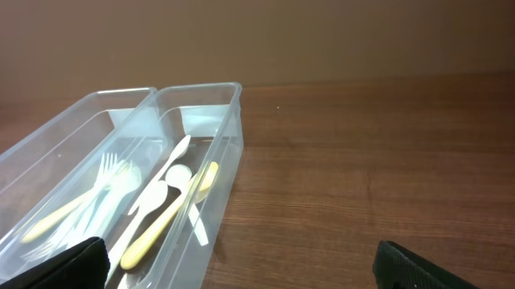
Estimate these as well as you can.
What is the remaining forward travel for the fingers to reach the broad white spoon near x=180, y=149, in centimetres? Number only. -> 32.6
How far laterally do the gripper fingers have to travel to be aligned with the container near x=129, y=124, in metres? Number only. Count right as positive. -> -0.160
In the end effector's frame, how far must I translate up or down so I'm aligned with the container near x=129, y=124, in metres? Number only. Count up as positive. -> -0.055
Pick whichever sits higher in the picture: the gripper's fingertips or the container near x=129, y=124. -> the container near x=129, y=124
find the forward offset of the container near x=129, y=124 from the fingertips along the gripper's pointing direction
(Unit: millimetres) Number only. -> 297
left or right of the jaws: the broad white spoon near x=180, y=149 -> left
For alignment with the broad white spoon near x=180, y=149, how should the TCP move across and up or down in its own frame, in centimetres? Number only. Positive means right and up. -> (-9.8, -10.7)
